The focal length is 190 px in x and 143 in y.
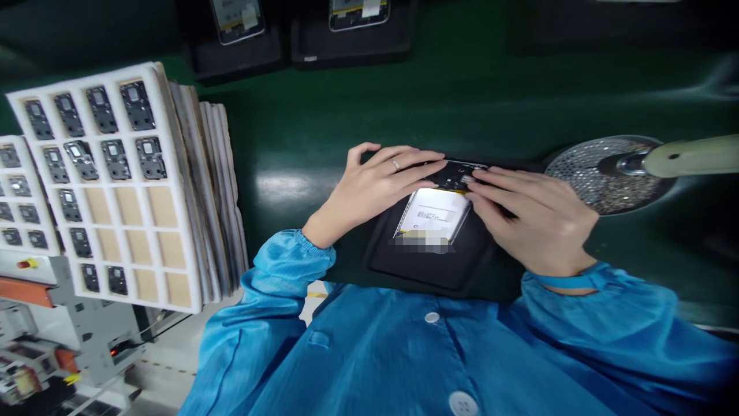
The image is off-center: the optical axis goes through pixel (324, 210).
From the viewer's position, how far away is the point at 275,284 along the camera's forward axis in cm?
26.9

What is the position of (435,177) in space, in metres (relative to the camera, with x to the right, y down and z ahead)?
(0.139, -0.055, 0.233)

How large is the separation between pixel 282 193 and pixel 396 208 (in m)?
0.184

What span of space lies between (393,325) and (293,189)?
0.289 meters

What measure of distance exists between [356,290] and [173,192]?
0.335m

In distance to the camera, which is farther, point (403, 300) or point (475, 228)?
point (403, 300)

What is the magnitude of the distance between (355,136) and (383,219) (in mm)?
165

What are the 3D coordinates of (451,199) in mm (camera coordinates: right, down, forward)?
(168, -20, 246)

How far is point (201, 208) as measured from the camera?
27.1 centimetres

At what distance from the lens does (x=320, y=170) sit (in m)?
0.293

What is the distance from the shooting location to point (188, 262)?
264mm

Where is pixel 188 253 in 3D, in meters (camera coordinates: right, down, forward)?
(-0.192, 0.079, 0.262)

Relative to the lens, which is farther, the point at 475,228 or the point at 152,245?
the point at 152,245

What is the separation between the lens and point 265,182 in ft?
1.052

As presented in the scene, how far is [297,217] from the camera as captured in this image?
0.324 metres

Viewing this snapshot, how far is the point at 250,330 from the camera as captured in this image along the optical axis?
0.235m

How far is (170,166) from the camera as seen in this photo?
0.766 feet

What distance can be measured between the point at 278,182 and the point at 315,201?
0.243 feet

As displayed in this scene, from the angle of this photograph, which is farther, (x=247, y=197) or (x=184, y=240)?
(x=247, y=197)

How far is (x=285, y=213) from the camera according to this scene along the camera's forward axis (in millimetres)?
327

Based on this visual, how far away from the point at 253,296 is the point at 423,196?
30.7 centimetres
